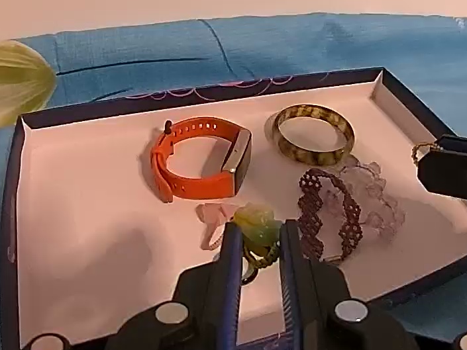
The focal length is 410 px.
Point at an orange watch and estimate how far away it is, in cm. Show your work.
Pixel: (222, 184)
Edges: (150, 162), (250, 155)
Apparent size = sqrt((250 - 150)^2 + (162 - 155)^2) = 100 px
Actual size: about 6.2 cm
Depth = focal length * actual size / apparent size = 410 * 6.2 / 100 = 25.4 cm
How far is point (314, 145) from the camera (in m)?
0.297
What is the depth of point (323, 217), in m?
0.243
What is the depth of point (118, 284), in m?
0.193
